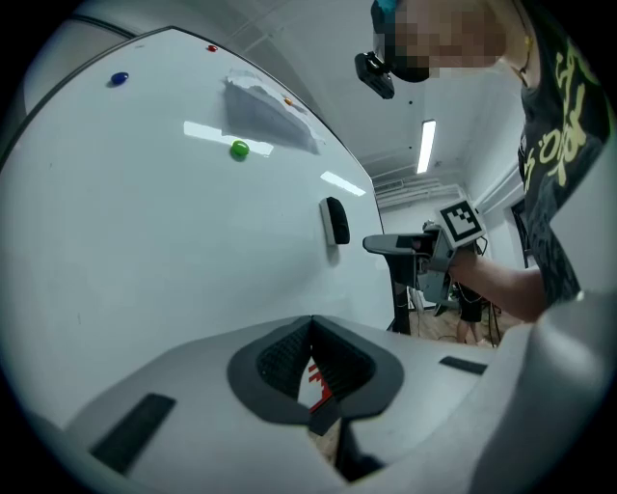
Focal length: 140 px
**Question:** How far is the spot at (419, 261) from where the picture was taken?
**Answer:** About 212 mm.

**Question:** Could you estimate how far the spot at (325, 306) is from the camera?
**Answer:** About 273 mm.

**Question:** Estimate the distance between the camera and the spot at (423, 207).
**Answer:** About 3501 mm.

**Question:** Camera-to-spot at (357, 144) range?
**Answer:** About 2832 mm.

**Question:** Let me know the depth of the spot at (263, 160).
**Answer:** About 237 mm.

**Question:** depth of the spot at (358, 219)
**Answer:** About 520 mm.

